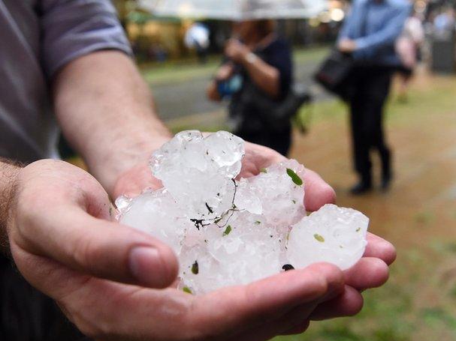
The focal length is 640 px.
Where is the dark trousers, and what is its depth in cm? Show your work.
Location: (368, 118)
Edges: (368, 182), (369, 67)
Apparent size = sqrt((369 - 368)^2 + (182 - 67)^2) = 115 px
True size ≈ 79.6 cm
Distance = focal length * true size / apparent size = 640 * 79.6 / 115 = 443.0 cm
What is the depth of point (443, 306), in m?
3.031
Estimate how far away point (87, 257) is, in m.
1.263
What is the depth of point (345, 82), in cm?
435.9
